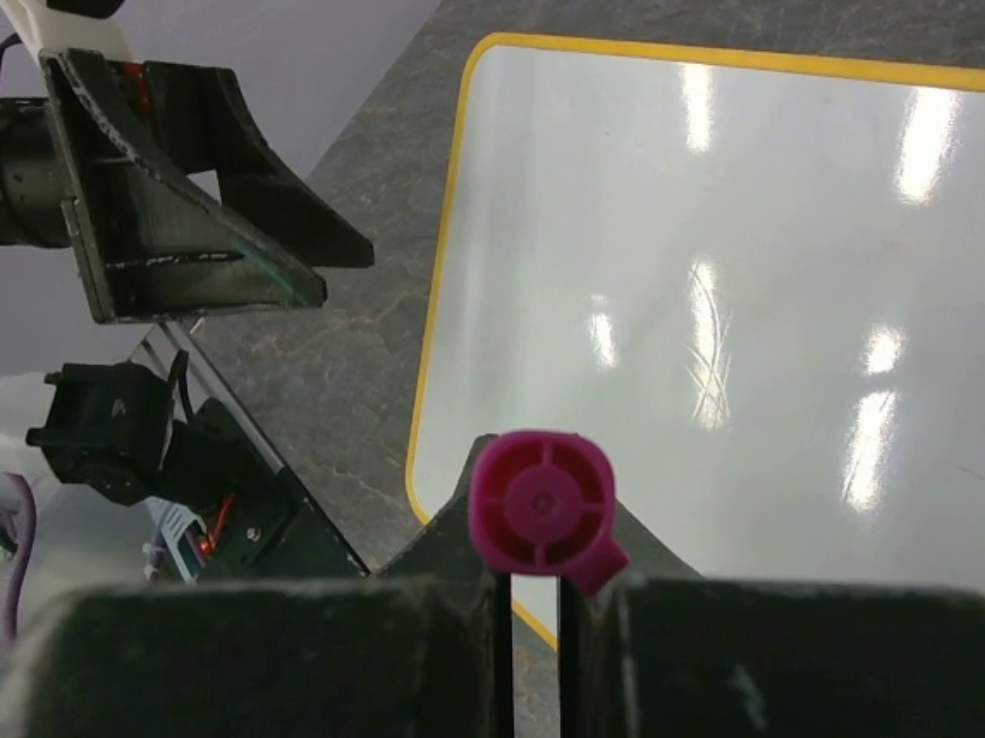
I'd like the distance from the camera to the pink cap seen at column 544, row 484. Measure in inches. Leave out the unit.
2.8
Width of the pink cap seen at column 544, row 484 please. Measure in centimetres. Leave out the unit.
1.5
